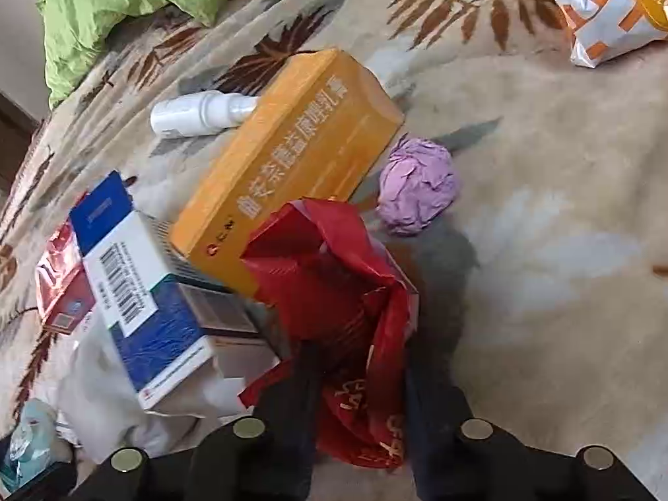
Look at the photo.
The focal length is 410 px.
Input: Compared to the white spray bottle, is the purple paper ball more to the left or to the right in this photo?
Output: right
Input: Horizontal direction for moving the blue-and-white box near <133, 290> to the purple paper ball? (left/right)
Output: right
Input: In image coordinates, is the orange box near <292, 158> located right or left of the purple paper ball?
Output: left
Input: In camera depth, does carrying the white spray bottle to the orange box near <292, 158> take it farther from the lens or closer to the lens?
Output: closer
